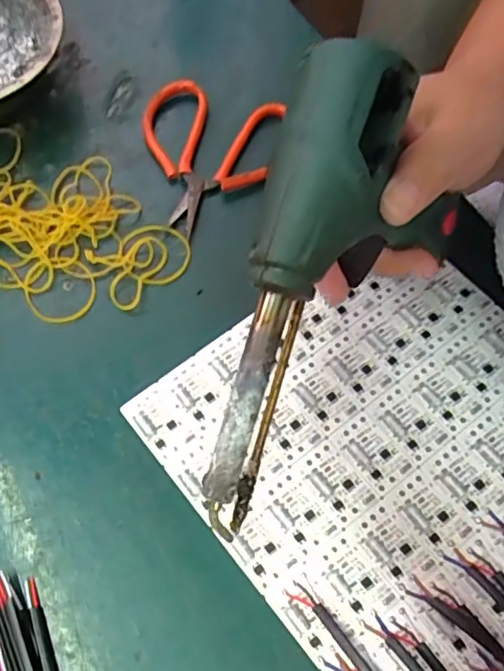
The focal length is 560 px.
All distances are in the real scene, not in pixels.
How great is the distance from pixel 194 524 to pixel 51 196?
21.8cm

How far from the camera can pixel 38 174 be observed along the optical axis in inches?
14.12

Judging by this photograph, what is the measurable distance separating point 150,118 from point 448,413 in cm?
25.7

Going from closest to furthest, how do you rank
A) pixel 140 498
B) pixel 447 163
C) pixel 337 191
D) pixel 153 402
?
pixel 337 191
pixel 447 163
pixel 140 498
pixel 153 402

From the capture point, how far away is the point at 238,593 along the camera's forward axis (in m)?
0.253

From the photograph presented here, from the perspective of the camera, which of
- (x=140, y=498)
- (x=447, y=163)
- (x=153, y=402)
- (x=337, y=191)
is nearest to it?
(x=337, y=191)

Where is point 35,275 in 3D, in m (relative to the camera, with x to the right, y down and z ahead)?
(-0.129, -0.034, 0.326)

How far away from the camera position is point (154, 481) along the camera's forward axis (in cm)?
27.4

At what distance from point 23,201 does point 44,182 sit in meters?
0.024

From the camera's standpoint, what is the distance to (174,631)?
24.3cm

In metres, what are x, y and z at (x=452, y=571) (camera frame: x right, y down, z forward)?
(0.094, 0.113, 0.265)

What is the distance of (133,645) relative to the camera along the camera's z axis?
239mm

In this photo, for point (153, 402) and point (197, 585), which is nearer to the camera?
point (197, 585)

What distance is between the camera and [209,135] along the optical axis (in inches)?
15.07

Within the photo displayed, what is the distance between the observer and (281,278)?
208 mm

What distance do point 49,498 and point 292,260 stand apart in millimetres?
171

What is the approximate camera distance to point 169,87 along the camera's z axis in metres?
0.382

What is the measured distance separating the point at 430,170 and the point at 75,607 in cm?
24.4

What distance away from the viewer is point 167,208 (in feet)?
1.155

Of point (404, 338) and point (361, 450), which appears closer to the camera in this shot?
point (361, 450)

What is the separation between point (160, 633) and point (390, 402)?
0.165 m

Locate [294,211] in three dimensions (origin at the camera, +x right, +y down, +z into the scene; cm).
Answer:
(1.4, -4.3, 20.8)

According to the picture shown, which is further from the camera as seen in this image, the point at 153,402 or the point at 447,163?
the point at 153,402
